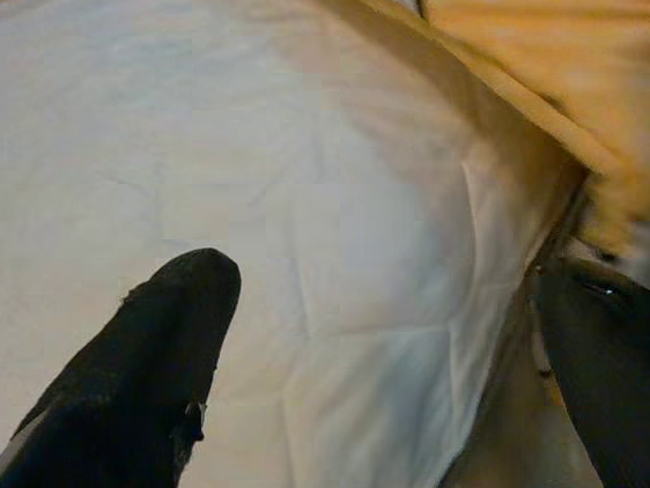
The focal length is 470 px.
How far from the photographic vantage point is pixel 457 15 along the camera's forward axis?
259mm

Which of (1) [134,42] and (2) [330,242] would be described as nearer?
(2) [330,242]

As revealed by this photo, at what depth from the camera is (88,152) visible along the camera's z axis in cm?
40.0

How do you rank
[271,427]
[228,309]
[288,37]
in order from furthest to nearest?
[288,37] → [271,427] → [228,309]

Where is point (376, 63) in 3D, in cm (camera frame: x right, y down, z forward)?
(4.0, -14.0, 36.1)

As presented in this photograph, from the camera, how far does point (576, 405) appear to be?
0.08 m

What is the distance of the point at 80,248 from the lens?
0.36 meters

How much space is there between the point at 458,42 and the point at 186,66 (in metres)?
0.25

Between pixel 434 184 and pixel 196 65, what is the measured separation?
0.769 ft

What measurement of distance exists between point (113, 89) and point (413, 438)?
0.38 meters

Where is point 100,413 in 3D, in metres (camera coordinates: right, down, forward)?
(-0.028, 0.021, 0.060)

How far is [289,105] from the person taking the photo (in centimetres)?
36.4

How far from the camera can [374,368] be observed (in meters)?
0.30

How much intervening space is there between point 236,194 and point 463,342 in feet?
0.64

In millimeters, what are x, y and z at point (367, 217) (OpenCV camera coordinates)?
(29, -17, 319)

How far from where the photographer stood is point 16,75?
0.48 metres

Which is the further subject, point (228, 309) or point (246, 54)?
point (246, 54)

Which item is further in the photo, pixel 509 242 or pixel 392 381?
pixel 509 242

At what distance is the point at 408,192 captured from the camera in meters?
0.33

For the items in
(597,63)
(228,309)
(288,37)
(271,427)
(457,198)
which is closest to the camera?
(228,309)

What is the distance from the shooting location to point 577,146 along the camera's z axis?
0.769 feet

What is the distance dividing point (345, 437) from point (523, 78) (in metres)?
0.23

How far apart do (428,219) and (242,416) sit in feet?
0.58
